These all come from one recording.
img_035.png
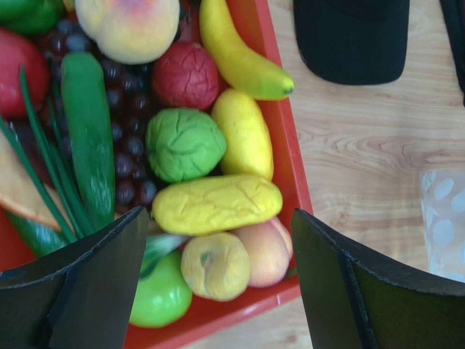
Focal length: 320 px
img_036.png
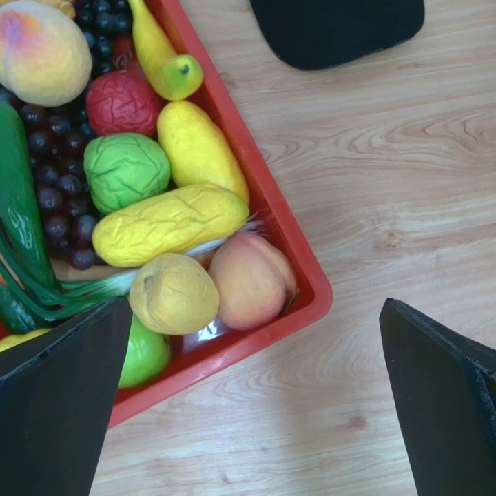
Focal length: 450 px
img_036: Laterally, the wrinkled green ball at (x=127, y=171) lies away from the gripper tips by 10 centimeters left.
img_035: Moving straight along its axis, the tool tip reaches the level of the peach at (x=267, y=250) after 6 centimeters.
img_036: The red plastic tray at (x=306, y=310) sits 20 centimeters from the gripper's fingertips.
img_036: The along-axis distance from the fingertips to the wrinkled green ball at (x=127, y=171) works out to 19 centimeters.
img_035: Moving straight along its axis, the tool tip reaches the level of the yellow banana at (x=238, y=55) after 19 centimeters.
